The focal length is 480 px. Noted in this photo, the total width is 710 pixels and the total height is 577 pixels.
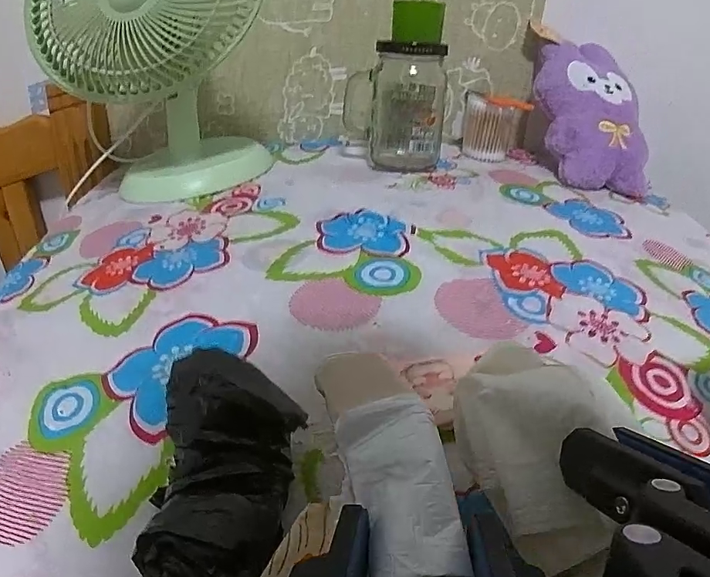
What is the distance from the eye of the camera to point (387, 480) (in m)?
0.113

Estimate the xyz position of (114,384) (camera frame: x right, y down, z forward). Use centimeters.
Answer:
(-12.6, 4.3, 22.2)

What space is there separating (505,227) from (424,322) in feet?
0.513

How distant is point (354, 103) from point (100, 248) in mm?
360

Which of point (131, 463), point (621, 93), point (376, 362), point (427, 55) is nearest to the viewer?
point (376, 362)

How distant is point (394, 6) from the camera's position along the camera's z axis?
16.35 inches

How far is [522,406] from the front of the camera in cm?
13.2

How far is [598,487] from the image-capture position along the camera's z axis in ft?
0.319

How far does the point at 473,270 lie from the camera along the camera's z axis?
0.310m

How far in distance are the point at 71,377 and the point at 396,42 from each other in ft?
1.286

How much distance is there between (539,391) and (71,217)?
48.1cm

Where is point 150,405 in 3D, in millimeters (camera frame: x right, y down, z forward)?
(-100, 51, 209)

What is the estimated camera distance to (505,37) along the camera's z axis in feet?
1.760

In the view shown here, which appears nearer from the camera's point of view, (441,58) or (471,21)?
(441,58)

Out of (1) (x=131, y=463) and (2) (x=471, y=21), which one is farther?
(2) (x=471, y=21)

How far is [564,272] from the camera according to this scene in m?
0.315

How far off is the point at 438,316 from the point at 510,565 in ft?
0.627

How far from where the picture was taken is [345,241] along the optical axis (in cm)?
34.4

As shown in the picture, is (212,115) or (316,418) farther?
(212,115)

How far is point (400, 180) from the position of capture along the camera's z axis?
467mm

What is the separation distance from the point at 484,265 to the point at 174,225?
0.253 metres

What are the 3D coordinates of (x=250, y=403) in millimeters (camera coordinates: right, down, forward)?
(-37, 39, 160)

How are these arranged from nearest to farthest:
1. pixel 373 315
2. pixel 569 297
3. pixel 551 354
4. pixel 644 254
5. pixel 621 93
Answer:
pixel 551 354, pixel 373 315, pixel 569 297, pixel 644 254, pixel 621 93
